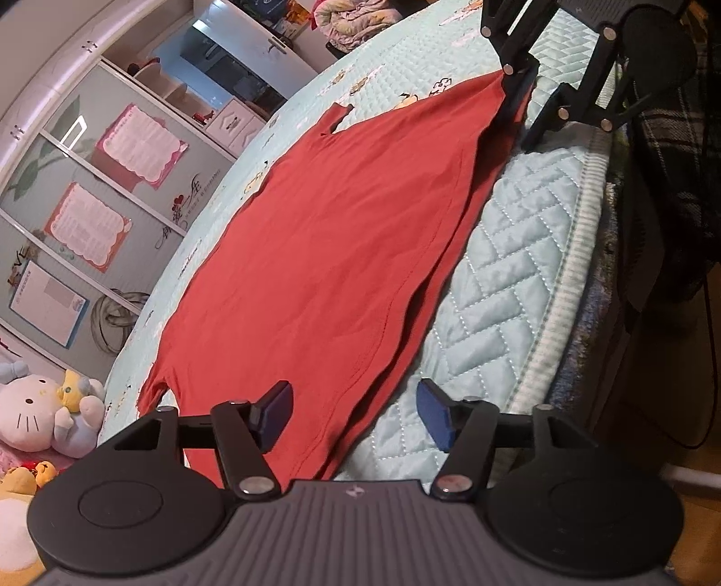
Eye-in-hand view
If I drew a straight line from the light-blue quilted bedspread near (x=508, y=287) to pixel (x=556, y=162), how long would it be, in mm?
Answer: 88 millimetres.
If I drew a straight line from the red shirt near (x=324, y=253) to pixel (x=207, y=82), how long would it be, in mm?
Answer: 4950 millimetres.
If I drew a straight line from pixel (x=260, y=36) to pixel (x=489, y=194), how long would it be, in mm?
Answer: 3076 millimetres.
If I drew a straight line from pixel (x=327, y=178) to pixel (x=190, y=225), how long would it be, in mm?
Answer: 2249 millimetres.
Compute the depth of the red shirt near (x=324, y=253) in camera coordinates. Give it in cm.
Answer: 29 centimetres.
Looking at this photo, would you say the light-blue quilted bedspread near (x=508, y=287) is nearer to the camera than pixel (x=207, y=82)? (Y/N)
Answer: Y.
